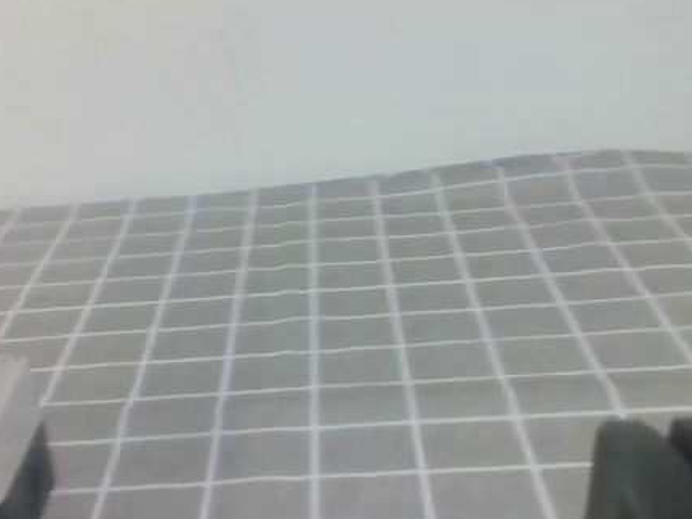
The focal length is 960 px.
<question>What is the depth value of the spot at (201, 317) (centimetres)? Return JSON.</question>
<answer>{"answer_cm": 57.7}</answer>
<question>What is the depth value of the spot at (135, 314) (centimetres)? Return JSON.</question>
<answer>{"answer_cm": 58.5}</answer>
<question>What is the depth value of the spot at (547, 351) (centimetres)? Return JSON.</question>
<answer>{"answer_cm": 51.6}</answer>
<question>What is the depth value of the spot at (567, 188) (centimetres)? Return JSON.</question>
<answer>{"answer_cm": 73.2}</answer>
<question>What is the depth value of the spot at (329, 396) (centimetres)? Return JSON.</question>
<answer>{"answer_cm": 48.6}</answer>
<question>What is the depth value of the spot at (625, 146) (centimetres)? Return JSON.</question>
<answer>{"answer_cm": 79.5}</answer>
